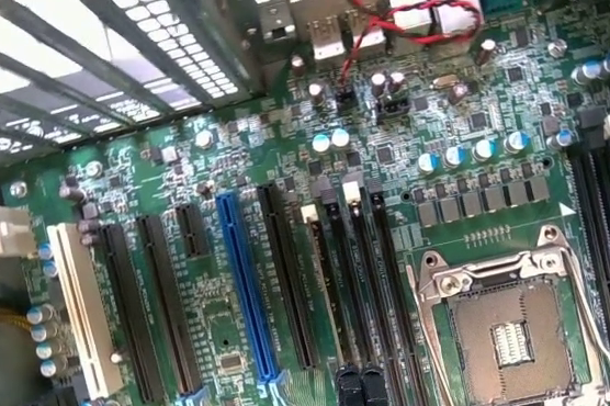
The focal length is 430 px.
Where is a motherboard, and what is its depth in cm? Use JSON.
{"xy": [386, 218], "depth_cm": 20.1}
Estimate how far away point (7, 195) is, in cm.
22.0
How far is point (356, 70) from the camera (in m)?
0.204
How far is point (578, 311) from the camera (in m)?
0.201
